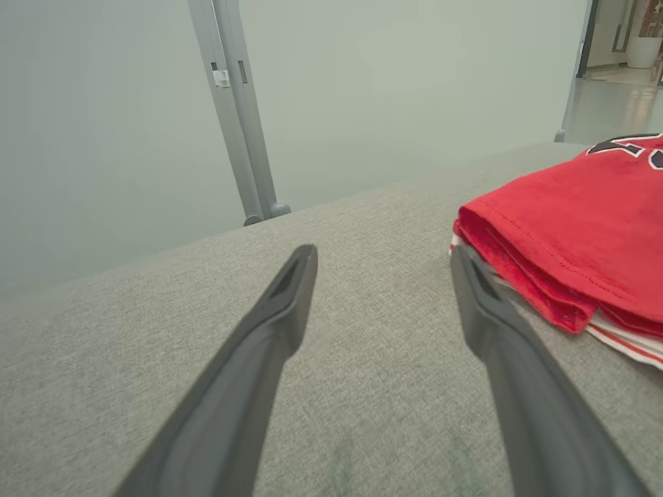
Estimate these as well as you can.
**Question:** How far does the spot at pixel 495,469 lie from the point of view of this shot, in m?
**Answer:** 0.130 m

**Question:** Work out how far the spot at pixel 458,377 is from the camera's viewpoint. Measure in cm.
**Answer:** 16.5 cm

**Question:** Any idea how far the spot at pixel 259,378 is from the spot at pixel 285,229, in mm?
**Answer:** 272 mm

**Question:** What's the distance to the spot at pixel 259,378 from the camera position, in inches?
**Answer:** 2.7 in

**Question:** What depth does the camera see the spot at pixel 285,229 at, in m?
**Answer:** 0.336 m

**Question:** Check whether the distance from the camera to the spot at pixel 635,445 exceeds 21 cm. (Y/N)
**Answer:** N

